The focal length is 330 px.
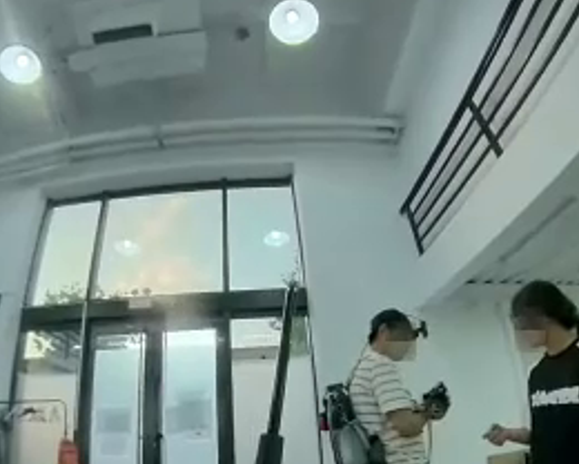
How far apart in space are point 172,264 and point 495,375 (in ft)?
13.163

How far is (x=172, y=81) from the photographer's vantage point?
462.8cm

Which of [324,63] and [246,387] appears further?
[324,63]

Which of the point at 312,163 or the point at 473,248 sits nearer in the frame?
the point at 473,248

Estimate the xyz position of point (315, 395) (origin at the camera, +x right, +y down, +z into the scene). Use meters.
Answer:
(0.303, 1.716, 3.274)

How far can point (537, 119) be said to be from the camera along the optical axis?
1952 mm

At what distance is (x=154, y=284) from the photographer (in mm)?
3848

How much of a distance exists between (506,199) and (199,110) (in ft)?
13.186

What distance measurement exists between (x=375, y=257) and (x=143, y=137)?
10.947ft

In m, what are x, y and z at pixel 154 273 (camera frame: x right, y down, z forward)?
(-1.660, 0.460, 3.940)

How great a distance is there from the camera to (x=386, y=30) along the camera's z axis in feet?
12.889

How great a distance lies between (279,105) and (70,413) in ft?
15.625

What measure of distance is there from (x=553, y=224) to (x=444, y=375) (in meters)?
1.816

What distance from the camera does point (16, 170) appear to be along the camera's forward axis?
413.8 cm

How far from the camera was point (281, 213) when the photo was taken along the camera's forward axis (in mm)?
4539

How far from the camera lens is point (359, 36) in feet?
13.745

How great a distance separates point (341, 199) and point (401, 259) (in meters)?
1.066

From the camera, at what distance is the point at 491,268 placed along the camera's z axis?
130.42 inches

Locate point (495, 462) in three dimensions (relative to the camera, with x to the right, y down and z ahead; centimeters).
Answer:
(228.3, 225.6, 273.1)

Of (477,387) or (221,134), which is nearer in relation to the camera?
(477,387)

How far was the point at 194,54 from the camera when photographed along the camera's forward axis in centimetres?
396.1
